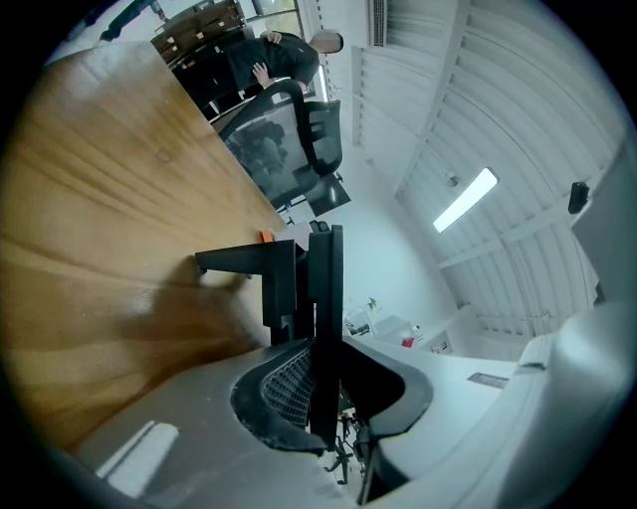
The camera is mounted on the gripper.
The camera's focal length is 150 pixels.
**Question:** From the camera's point of view, is point 210,221 or point 393,268 farther away?
**Answer:** Point 393,268

**Question:** Range to point 360,139? Roughly is fine.
**Answer:** 9 feet

**Question:** Along the viewing direction, how far away is point 383,129? Roughly is fine.
**Answer:** 7 feet

**Question:** From where this photo was taken, how far away is point 438,189? Roughly is fine.
**Answer:** 6 feet

**Question:** Distance, point 216,220 to point 392,183? Roughly is fine.
**Answer:** 11 feet

